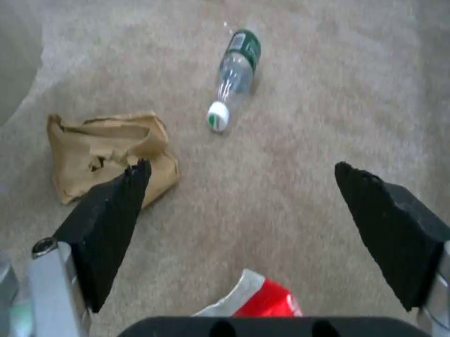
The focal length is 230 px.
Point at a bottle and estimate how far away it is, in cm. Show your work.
Location: (241, 57)
Edge pixels: (217, 76), (251, 86)
Apparent span = √((251 - 217)² + (86 - 76)²) = 35 px
True span ≈ 5.9 cm
Depth = focal length × true span / apparent span = 230 × 5.9 / 35 = 38.8 cm
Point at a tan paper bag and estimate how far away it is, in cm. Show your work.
Location: (93, 151)
Edge pixels: (54, 161), (175, 159)
Apparent span = √((175 - 54)² + (161 - 159)²) = 121 px
True span ≈ 15.2 cm
Depth = focal length × true span / apparent span = 230 × 15.2 / 121 = 28.9 cm
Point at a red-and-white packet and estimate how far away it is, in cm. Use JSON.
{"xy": [257, 296], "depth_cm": 19.5}
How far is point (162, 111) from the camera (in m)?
0.39
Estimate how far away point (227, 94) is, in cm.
35.9
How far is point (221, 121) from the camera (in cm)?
34.5
